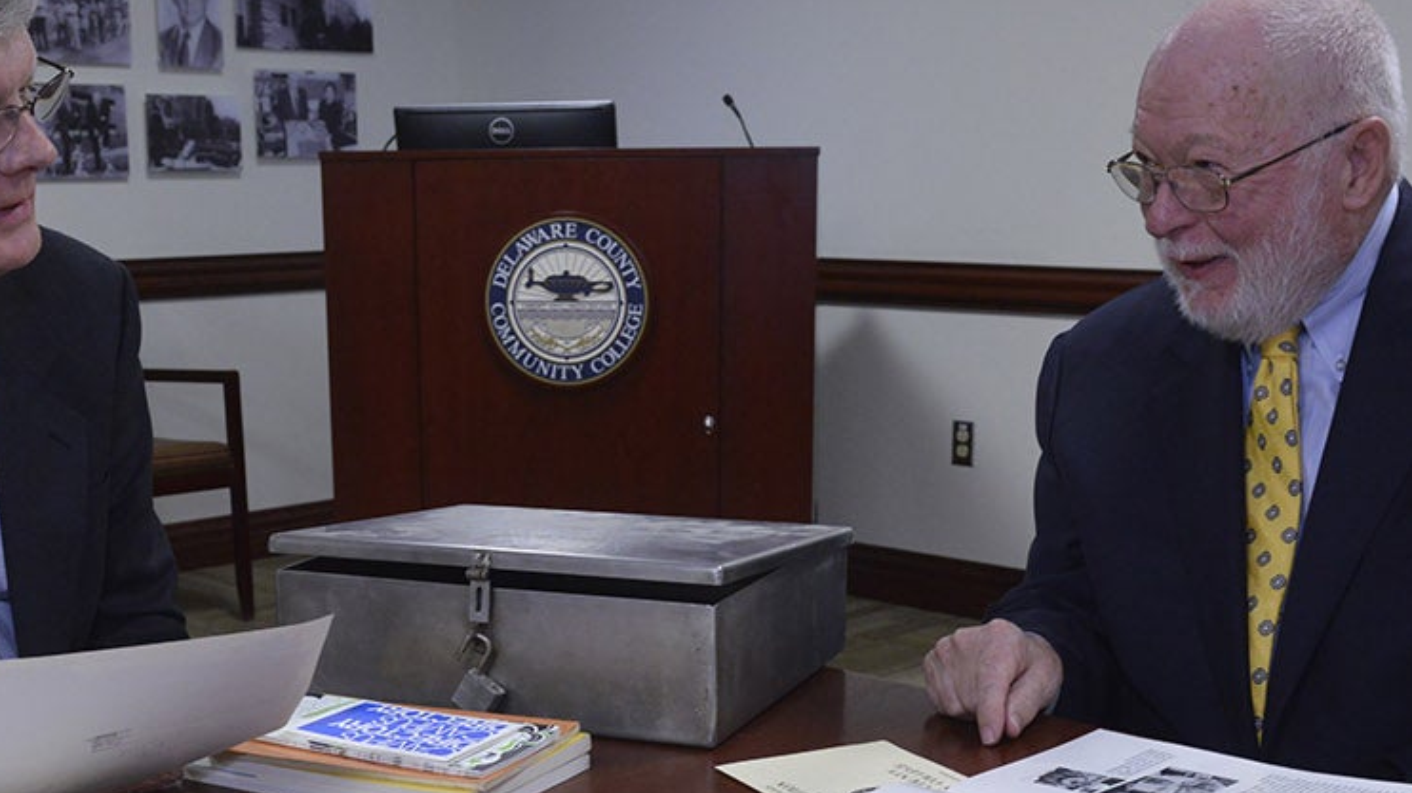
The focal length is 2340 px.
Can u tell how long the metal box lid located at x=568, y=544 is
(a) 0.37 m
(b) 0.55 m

a

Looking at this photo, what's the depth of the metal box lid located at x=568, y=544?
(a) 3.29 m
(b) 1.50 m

b

